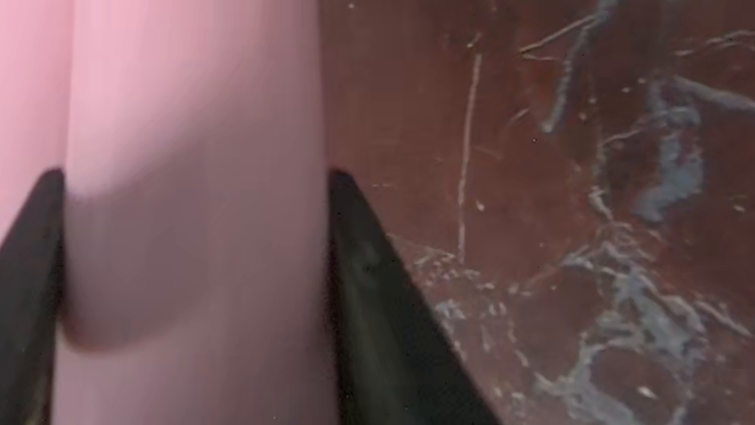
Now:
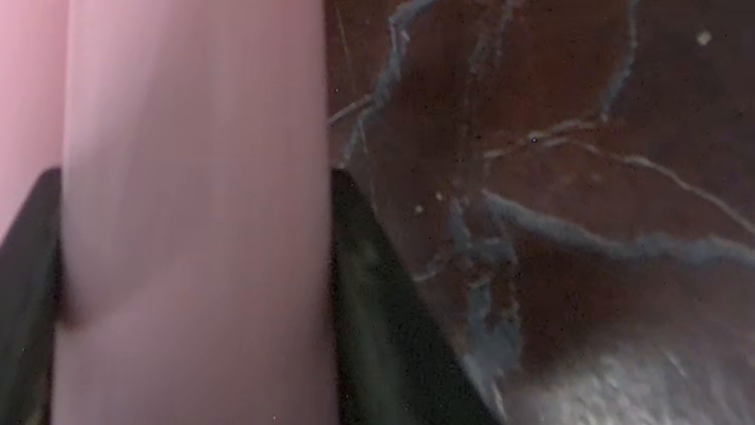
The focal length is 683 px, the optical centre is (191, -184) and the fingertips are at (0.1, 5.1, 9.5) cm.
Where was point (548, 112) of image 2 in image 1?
[723, 26]
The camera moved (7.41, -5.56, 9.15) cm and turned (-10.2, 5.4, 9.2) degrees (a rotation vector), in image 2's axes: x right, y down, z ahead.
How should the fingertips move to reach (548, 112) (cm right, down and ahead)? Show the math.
In image 1: (723, 26)
Lens distortion: small
With the camera's turn undone = (723, 26) rotated by (10.2, -5.4, -9.2) degrees = (629, -184)
Shift in y = -184 - 112 = -296 px
Pixels from centre = -184 - (-184) = 0 px
Depth = (focal length * move down - pixels from centre * move ahead) / shift = (683 * (-5.56) - 0 * 9.15) / (-296) = (-3797.48 - 0) / (-296) = -3797.48 / (-296) = 12.8 cm
Right of the camera ≈ 6.7 cm
Down from the camera ≈ 5.2 cm
From the fingertips = (right, down, depth) - fingertips = (6.7, 5.2, 12.8) - (0.1, 5.1, 9.5) = (6.6, 0.1, 3.3) cm
Would the fingertips close on that exact spot? no
